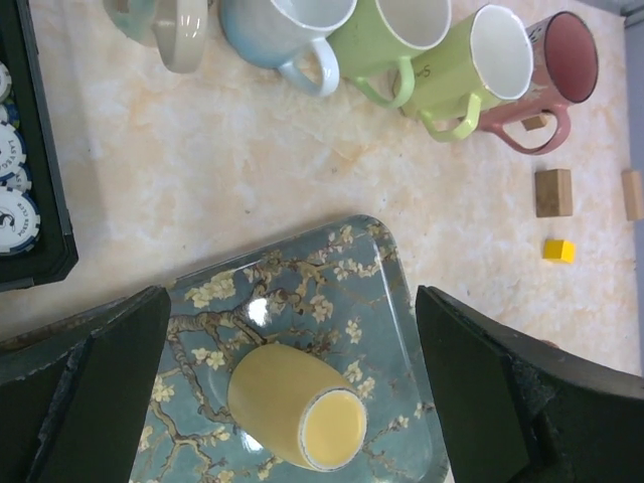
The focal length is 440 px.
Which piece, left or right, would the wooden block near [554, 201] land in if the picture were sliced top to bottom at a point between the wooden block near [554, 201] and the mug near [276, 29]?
right
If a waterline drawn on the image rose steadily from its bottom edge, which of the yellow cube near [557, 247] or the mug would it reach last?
the mug
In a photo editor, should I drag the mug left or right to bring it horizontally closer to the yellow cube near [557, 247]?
right
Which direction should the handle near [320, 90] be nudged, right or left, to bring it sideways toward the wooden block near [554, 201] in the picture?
right
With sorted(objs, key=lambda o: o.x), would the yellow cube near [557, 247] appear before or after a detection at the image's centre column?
after
